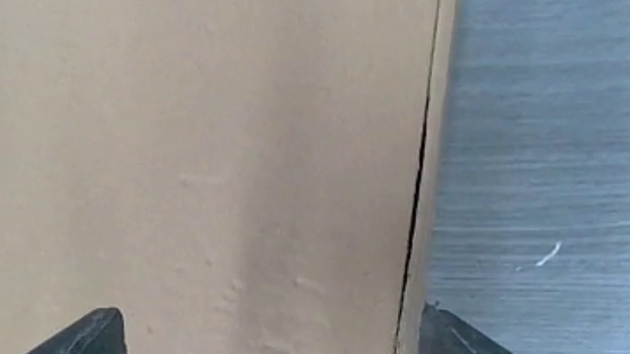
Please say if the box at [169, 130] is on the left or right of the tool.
left
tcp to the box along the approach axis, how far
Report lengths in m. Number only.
0.106
